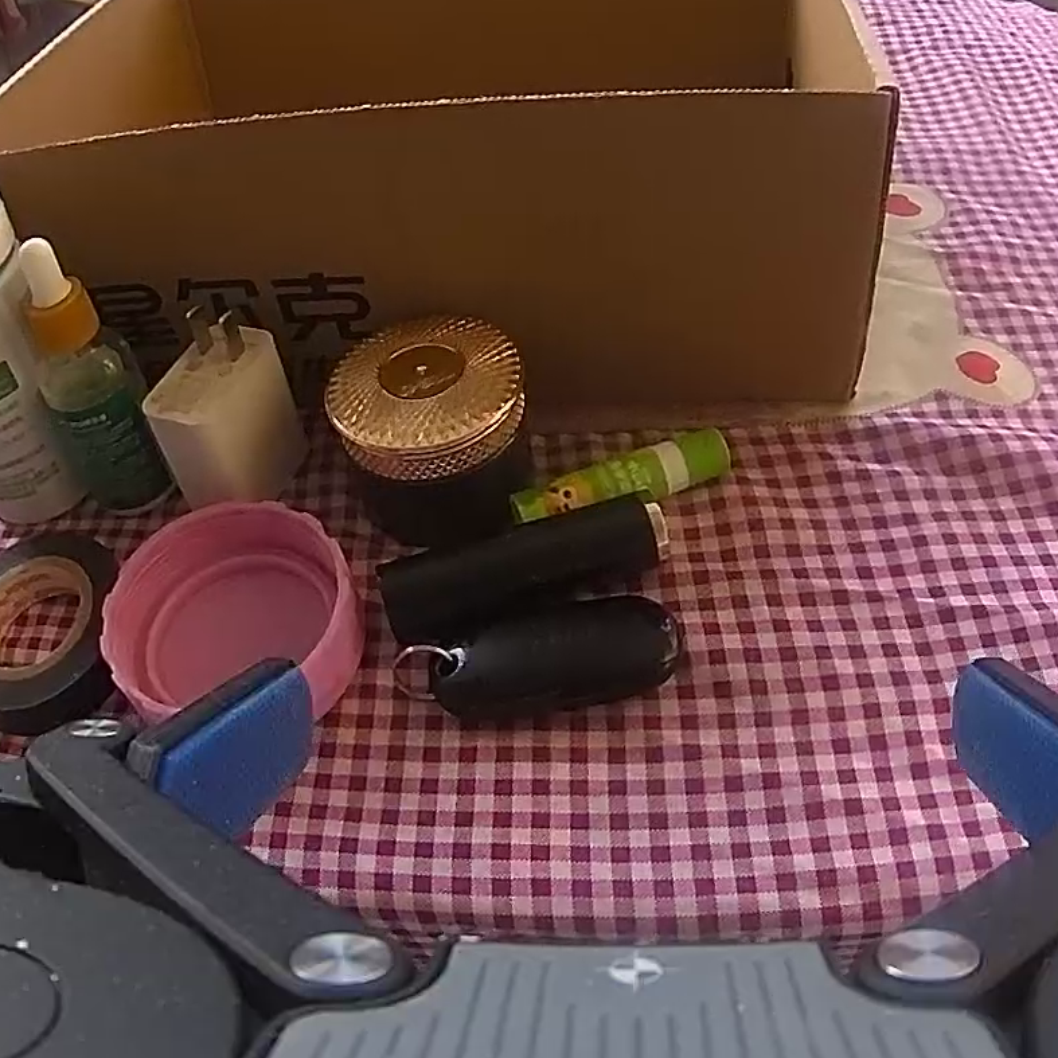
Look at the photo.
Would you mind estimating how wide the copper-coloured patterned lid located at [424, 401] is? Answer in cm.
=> It measures about 5.3 centimeters.
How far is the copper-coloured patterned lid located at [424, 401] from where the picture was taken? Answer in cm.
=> It's roughly 26.4 centimeters from the lens.
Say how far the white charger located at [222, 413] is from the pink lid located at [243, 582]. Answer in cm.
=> Somewhere around 4.8 centimeters.
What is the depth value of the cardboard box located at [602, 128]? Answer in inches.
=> It's roughly 9.9 inches from the lens.
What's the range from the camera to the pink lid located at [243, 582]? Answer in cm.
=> Depth: 26.9 centimeters.
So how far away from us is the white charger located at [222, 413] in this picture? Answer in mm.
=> Approximately 265 millimeters.
